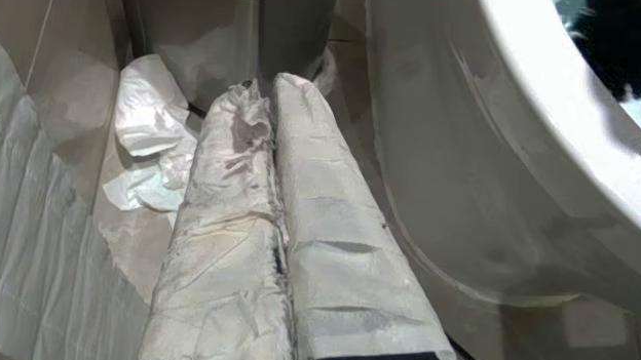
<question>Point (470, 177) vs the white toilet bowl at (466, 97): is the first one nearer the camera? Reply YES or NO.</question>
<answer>NO</answer>
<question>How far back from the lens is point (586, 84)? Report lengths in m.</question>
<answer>approximately 0.41 metres</answer>
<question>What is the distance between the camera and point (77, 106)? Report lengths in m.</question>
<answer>approximately 0.68 metres</answer>
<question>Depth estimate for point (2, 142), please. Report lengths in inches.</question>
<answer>approximately 10 inches</answer>
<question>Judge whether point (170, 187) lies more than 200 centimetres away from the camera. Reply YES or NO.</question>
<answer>NO</answer>
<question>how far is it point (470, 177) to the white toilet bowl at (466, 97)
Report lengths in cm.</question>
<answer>approximately 27 centimetres</answer>
